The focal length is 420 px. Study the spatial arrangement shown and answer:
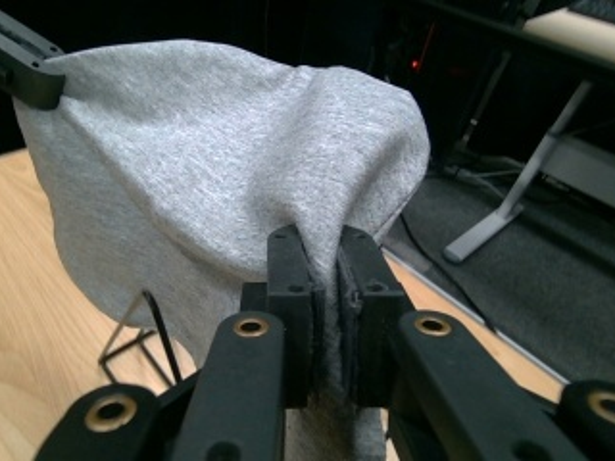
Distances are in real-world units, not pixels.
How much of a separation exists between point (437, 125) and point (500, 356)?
1.581 metres

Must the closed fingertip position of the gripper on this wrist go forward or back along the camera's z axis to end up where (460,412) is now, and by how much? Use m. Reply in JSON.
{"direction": "back", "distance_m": 0.061}

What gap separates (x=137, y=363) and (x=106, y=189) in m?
0.205

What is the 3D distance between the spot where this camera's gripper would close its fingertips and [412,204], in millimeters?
1616

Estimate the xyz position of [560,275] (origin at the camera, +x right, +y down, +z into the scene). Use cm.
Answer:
(88.0, 15.8, 150.9)

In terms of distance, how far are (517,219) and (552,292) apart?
37.5 centimetres

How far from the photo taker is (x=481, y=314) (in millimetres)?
1317

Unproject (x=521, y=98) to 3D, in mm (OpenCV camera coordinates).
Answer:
(900, -556, 1810)

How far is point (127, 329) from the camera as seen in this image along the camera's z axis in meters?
0.349

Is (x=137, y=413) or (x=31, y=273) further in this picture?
(x=31, y=273)

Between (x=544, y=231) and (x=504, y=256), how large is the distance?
0.291 m

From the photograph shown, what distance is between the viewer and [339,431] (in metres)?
0.086

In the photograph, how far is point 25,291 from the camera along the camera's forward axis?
1.176 ft

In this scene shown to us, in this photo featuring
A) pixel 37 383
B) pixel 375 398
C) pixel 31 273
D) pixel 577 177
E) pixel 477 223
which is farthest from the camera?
pixel 477 223

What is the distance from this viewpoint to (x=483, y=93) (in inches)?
68.61

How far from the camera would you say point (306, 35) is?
5.747ft

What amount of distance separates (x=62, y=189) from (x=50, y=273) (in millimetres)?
236

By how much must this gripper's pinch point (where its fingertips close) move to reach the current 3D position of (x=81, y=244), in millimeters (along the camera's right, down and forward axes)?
(-112, 1, 84)

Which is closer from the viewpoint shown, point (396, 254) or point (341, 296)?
point (341, 296)

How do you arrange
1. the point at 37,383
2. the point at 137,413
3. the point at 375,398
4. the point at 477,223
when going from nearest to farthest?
1. the point at 137,413
2. the point at 375,398
3. the point at 37,383
4. the point at 477,223

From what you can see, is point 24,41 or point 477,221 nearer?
point 24,41

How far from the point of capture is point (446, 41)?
1667 millimetres

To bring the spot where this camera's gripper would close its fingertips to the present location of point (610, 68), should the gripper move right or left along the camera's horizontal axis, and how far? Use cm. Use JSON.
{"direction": "right", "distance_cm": 56.0}

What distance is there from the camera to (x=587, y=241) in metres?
1.688

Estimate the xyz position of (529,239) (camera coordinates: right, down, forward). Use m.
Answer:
(0.838, 0.032, 1.632)

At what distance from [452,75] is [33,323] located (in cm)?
174.1

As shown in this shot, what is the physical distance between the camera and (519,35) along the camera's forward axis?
0.889 metres
